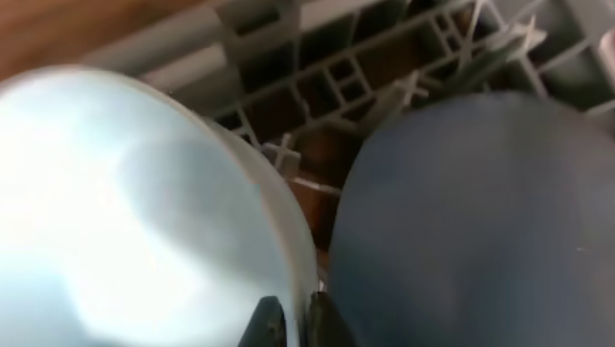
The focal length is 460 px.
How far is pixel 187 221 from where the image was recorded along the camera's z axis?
155 millimetres

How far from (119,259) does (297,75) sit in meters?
0.136

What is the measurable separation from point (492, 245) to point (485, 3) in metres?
0.175

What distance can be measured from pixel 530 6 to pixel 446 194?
149 millimetres

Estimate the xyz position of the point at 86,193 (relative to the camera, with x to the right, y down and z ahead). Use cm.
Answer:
(-7.4, 0.7, 15.3)

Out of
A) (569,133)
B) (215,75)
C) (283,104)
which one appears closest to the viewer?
(569,133)

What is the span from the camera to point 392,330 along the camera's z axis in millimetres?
134

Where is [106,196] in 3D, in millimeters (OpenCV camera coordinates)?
(-68, 8, 155)

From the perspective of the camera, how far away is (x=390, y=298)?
0.136 metres

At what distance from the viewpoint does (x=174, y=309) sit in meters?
0.160

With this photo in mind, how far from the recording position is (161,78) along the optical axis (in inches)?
7.15

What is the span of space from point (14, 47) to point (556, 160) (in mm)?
282

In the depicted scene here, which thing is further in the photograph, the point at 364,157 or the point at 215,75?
the point at 215,75

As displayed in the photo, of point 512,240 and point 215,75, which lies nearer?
point 512,240

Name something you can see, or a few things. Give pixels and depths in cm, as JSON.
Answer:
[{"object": "large blue bowl", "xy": [491, 252], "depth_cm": 13.8}, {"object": "small light-blue bowl", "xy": [108, 252], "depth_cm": 16.0}]

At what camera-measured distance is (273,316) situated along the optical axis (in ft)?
0.283

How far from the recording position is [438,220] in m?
0.141

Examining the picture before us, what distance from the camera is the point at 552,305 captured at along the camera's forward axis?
0.440 ft
